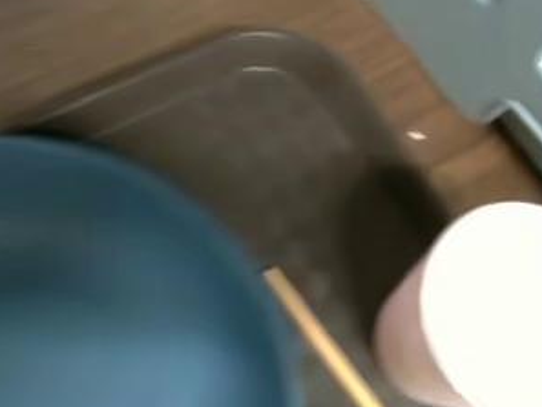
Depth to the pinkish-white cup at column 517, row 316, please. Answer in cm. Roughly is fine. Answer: Roughly 19 centimetres
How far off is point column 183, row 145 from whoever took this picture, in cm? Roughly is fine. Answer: Roughly 28 centimetres
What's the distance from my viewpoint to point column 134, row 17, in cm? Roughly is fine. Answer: Roughly 31 centimetres
